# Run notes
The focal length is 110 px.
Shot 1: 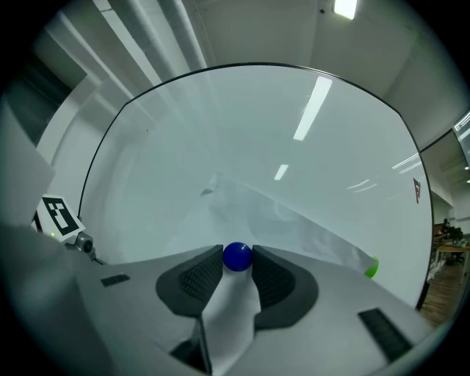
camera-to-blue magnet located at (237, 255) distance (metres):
0.11
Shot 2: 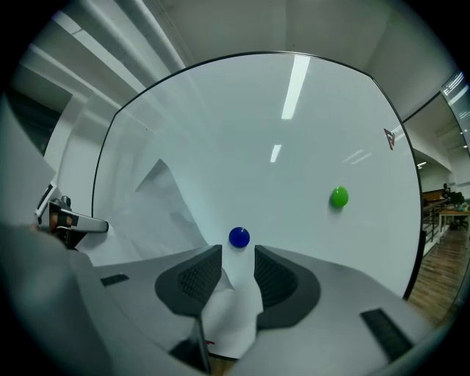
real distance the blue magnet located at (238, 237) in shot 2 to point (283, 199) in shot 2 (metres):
0.08
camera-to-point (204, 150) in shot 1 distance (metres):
0.14
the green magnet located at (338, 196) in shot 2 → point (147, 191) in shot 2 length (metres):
0.34
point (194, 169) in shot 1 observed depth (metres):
0.14
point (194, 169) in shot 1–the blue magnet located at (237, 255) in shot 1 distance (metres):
0.12
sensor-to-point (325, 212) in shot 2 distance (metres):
0.14
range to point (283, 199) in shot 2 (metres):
0.15
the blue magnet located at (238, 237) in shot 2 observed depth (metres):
0.15
